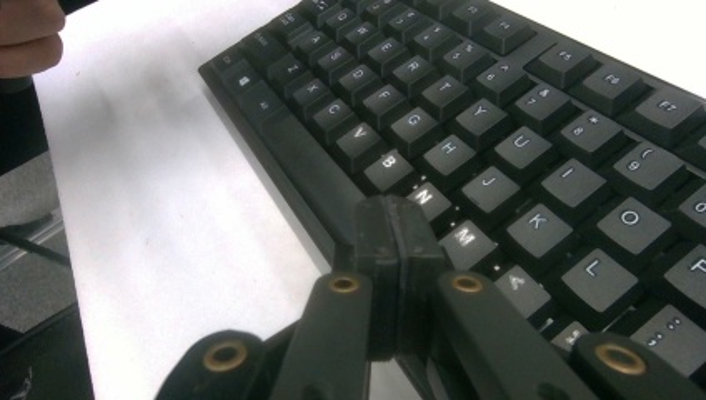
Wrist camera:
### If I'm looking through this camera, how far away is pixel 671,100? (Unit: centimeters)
11.3

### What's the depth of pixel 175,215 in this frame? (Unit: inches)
6.4

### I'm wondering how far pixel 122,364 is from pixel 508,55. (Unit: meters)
0.189

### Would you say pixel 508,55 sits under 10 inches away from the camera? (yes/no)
yes

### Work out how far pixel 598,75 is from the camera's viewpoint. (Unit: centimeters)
12.5

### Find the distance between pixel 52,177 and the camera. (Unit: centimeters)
119.6

